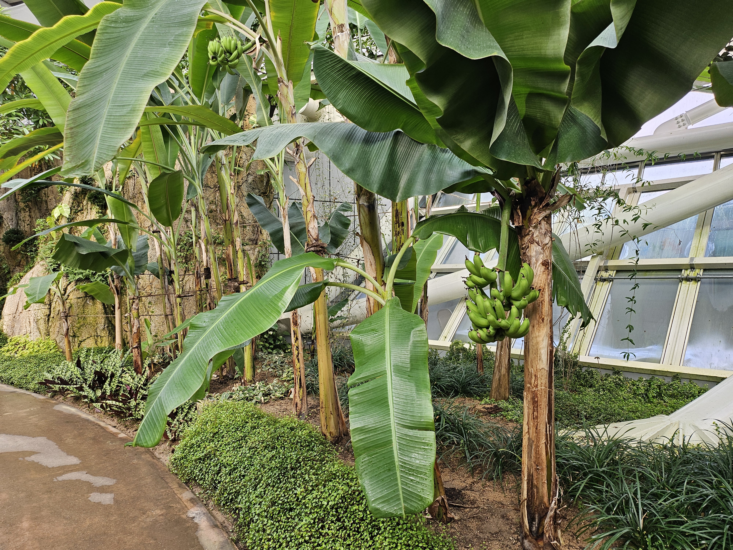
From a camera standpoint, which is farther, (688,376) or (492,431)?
(688,376)

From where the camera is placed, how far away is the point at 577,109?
1.49 metres

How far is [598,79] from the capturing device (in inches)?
56.0

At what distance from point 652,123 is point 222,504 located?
31.1ft

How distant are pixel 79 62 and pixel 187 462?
3.27 m

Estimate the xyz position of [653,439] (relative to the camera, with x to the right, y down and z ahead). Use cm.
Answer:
(216, 123, 309)

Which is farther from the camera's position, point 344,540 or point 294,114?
point 294,114

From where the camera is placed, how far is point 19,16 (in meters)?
8.84

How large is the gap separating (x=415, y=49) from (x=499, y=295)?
98 centimetres

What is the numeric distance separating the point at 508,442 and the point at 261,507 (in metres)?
1.68

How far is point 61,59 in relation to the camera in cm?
305

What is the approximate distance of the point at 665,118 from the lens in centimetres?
809

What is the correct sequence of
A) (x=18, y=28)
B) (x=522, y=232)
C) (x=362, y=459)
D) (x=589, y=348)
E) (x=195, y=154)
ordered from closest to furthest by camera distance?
(x=362, y=459), (x=522, y=232), (x=18, y=28), (x=195, y=154), (x=589, y=348)

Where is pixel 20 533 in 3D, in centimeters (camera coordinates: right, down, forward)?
(-227, 169, 269)

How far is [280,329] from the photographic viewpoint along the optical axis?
727cm

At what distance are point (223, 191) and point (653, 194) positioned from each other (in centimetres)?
778

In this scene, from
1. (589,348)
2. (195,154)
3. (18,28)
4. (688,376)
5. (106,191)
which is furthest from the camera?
(589,348)

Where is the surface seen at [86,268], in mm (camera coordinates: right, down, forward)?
(-3164, -78, 4645)

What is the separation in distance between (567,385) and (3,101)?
9985 mm

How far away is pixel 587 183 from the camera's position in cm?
521

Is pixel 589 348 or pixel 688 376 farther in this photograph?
pixel 589 348

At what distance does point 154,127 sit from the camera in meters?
3.98

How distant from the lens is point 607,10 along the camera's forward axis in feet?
4.13
